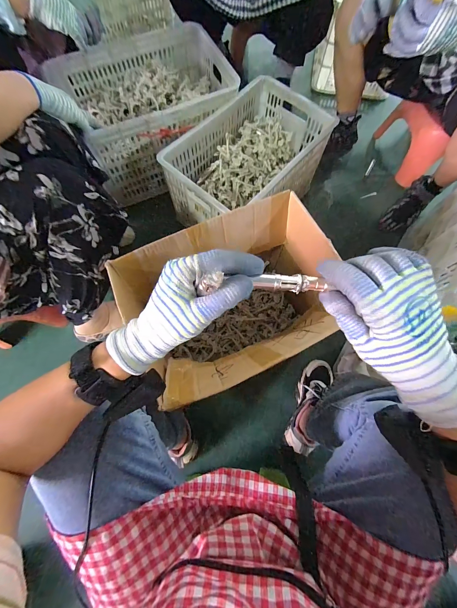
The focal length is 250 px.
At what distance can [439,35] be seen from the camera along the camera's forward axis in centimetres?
43.6

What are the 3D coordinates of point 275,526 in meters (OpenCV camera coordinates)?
(0.065, 0.312, 0.350)

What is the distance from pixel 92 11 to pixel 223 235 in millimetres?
771

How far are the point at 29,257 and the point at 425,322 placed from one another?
0.659 meters

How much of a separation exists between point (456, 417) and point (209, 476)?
32.3 cm

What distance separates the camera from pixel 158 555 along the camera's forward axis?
1.055 ft

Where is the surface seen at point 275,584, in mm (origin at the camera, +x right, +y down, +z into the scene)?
(47, 282, 251)

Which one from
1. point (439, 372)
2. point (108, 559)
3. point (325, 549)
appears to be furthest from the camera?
point (325, 549)

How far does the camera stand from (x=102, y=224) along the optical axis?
20.84 inches

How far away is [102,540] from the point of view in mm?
287

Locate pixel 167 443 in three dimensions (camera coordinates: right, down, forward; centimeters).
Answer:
(-13.5, 30.7, 55.0)

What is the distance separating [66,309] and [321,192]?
37.51 inches

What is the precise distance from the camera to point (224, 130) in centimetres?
78.4

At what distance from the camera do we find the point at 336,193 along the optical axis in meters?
0.971

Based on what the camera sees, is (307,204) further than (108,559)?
Yes

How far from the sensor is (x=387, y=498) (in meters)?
0.300

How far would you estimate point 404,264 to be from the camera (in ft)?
0.715

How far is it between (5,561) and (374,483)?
1.209ft

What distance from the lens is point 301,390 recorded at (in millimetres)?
715

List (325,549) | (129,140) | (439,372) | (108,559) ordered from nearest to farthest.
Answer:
(439,372), (108,559), (325,549), (129,140)

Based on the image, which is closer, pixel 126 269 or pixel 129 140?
pixel 126 269

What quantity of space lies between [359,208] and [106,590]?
115.4 cm
